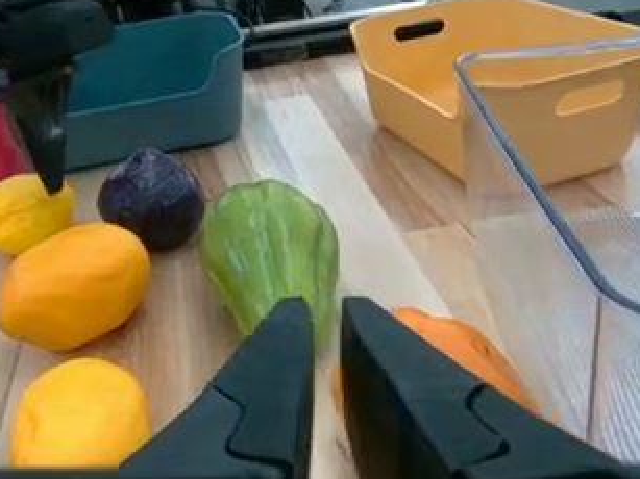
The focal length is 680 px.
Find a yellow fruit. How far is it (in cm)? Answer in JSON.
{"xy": [82, 415], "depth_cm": 23.8}
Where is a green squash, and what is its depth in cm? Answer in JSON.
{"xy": [267, 232], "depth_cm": 33.0}
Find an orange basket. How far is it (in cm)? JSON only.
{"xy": [565, 98], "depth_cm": 38.8}
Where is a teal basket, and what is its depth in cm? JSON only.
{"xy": [165, 117], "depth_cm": 53.2}
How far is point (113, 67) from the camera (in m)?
0.632
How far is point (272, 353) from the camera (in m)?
0.084
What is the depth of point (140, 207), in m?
0.398
